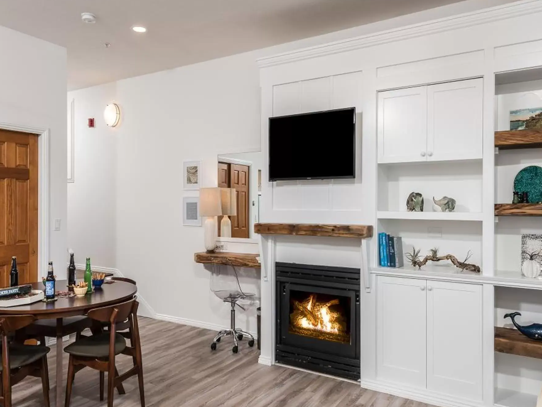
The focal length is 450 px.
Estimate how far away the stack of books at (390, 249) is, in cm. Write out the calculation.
Opposite edges: (390, 234), (390, 267)
True size: about 26.7 cm
Size in pixels = 267 - 234 = 33 px
Distance = focal length * true size / size in pixels = 450 * 26.7 / 33 = 364.1 cm
